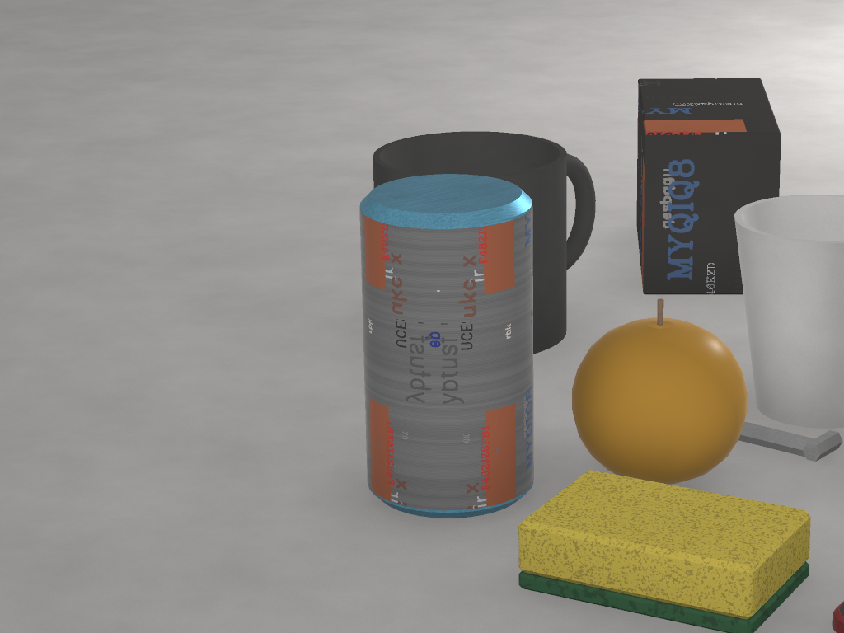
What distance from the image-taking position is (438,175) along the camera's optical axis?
0.909m

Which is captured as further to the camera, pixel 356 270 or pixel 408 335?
pixel 356 270

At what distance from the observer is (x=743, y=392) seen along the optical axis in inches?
35.73

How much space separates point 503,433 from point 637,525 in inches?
3.42

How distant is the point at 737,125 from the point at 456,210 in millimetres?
326

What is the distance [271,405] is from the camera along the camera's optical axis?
40.02 inches

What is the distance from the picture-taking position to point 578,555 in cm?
81.3

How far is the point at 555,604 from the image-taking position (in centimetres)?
81.7

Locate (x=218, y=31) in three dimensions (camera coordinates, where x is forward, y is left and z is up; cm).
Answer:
(184.3, 16.2, 22.7)

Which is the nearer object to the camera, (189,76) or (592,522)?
(592,522)

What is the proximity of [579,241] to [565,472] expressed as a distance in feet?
0.752

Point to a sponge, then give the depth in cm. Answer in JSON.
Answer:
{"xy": [665, 551], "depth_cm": 79.6}

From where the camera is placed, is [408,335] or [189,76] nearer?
[408,335]

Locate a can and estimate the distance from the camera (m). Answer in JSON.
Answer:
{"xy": [448, 344], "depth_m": 0.866}

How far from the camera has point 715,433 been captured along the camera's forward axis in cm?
89.4

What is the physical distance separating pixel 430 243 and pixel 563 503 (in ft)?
0.353

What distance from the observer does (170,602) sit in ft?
2.705

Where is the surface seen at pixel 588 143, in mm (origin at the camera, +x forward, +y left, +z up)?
(1466, -105, 110)

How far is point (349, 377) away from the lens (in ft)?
3.444
